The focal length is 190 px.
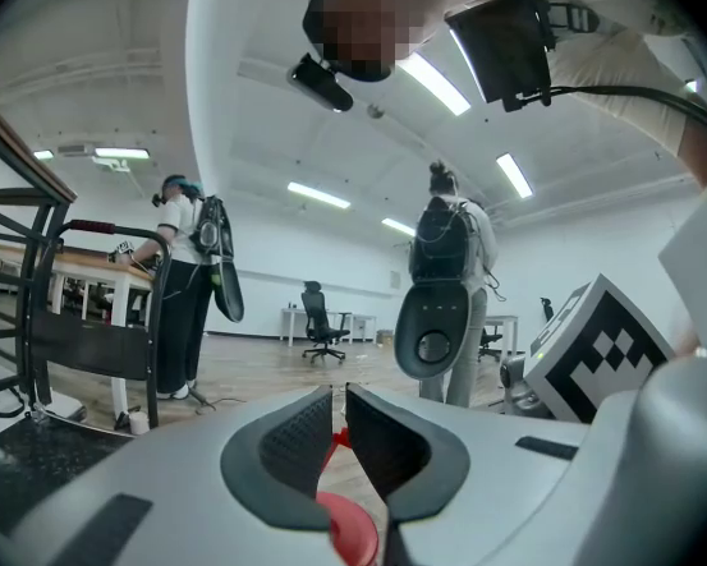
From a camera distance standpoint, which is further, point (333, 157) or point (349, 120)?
point (333, 157)

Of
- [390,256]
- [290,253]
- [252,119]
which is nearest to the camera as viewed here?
[252,119]

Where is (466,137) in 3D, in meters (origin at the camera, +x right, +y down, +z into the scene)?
(2.070, -2.614, 2.788)

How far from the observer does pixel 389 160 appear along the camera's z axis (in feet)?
11.91

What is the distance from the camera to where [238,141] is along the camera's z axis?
107.84 inches

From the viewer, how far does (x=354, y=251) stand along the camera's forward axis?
5.42m

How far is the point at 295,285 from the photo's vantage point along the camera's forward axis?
14.195 ft

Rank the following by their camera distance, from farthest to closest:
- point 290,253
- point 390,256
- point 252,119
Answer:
point 390,256 → point 290,253 → point 252,119

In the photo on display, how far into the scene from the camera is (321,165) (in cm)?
369.2

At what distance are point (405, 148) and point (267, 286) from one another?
4.03 m

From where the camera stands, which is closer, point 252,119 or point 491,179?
point 252,119

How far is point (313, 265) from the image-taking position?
15.543ft

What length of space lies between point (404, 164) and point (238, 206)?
148.24 inches

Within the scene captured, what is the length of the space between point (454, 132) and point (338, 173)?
2453 mm

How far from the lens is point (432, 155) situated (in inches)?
132.42

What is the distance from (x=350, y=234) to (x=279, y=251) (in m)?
2.10

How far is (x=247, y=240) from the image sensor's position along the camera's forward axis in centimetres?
391.3

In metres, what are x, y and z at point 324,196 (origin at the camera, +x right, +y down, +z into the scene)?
(-0.699, -2.154, 4.503)

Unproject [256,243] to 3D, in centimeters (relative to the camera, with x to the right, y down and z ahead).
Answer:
(-219.6, -91.9, 402.5)

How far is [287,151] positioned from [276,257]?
90.80 inches

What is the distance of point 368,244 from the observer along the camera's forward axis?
5.70 meters

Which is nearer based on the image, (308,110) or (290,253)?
(308,110)

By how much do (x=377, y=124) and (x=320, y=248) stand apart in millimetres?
3060
